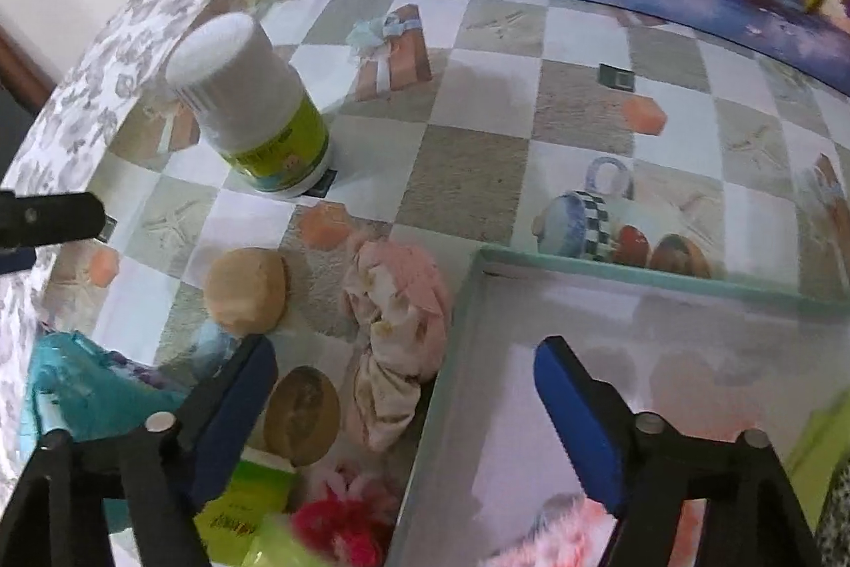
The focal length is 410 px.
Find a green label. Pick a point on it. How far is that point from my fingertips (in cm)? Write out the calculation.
Where the fingertips would meet: at (403, 340), depth ≈ 12.9 cm
Green label: at (280, 154), depth ≈ 19.6 cm
Forward = object depth - fingertip depth = 19.6 - 12.9 = 6.7 cm
Right of the fingertips ≈ -6.1 cm
Down from the fingertips ≈ -7.3 cm
Straight-line distance = sqrt(forward^2 + right^2 + down^2) = sqrt(6.7^2 + (-6.1)^2 + (-7.3)^2) = 11.6 cm
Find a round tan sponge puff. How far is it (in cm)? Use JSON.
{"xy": [247, 291], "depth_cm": 19.8}
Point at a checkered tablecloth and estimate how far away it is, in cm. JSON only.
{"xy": [460, 171], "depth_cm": 22.0}
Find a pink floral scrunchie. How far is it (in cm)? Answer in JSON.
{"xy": [397, 330], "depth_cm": 14.3}
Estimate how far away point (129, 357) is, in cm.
21.2
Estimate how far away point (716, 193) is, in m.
0.18
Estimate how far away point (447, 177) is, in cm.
22.0
